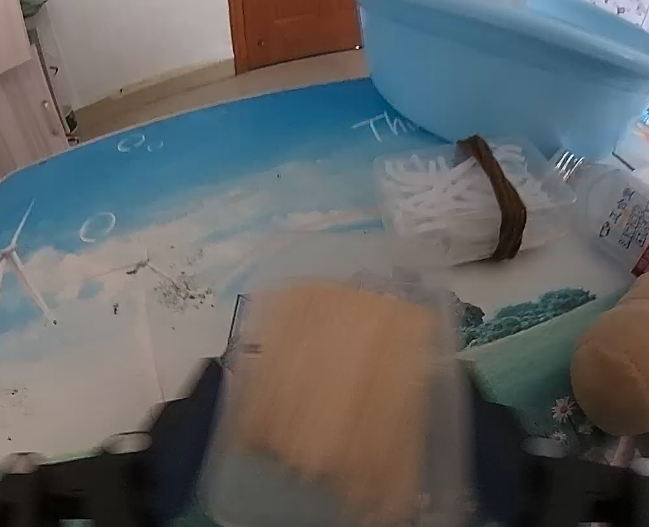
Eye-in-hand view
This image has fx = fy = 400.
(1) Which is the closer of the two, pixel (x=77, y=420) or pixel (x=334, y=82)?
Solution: pixel (x=77, y=420)
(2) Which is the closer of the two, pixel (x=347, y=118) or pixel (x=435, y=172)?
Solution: pixel (x=435, y=172)
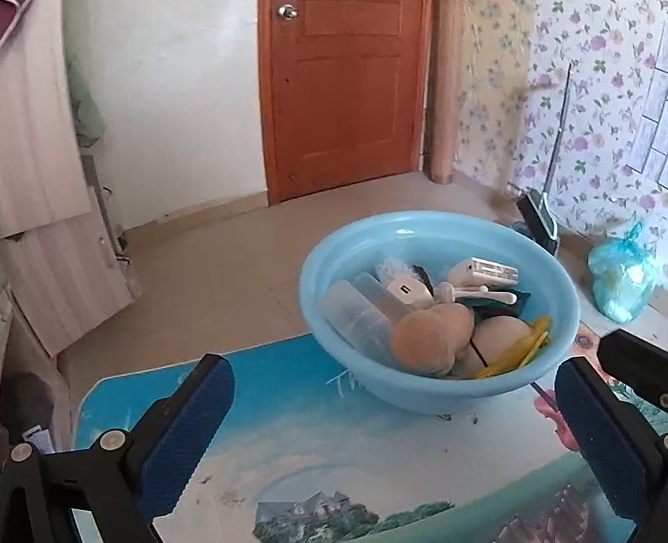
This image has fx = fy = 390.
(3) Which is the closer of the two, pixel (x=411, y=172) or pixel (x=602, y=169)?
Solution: pixel (x=602, y=169)
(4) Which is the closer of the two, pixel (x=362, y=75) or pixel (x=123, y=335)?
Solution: pixel (x=123, y=335)
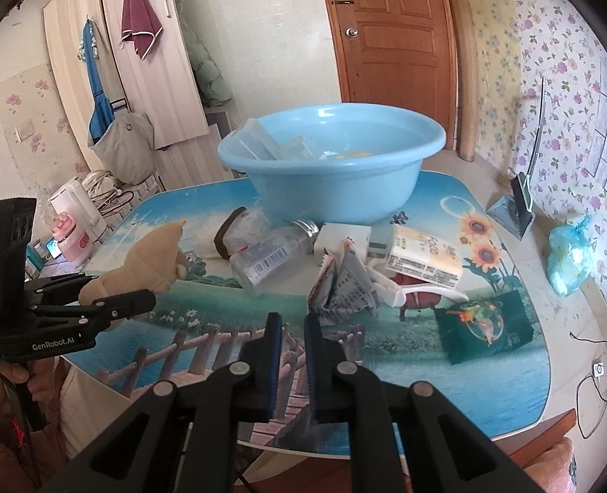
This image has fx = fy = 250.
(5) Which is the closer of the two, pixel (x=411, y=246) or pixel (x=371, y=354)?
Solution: pixel (x=371, y=354)
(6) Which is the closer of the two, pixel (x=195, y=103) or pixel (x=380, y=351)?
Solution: pixel (x=380, y=351)
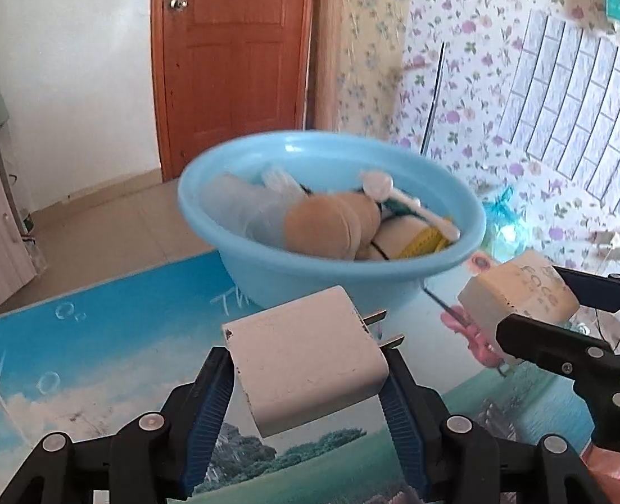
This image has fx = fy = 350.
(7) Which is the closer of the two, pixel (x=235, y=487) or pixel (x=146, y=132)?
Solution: pixel (x=235, y=487)
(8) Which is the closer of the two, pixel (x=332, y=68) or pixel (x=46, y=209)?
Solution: pixel (x=46, y=209)
